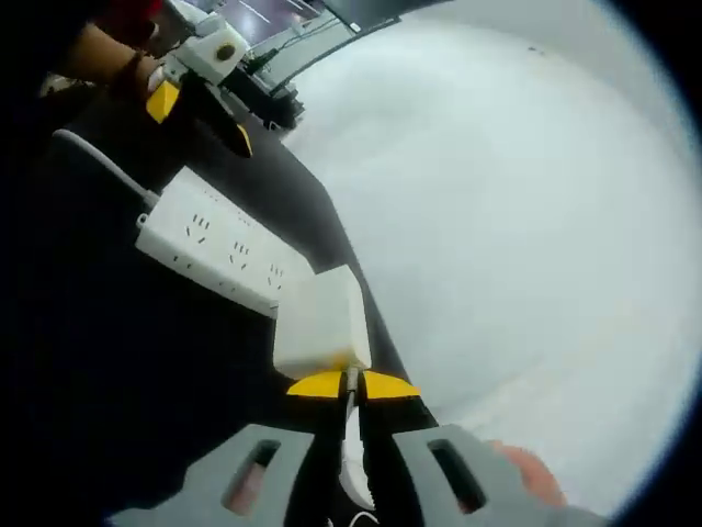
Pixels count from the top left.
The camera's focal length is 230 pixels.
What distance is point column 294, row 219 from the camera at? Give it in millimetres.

about 417 millimetres

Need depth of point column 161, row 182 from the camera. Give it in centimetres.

about 15.6 centimetres

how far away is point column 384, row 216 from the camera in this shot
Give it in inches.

about 27.2 inches

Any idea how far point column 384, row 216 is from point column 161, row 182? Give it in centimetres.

about 60.8 centimetres

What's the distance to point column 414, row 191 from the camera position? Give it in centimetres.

about 67.1 centimetres

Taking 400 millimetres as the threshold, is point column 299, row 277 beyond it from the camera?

no

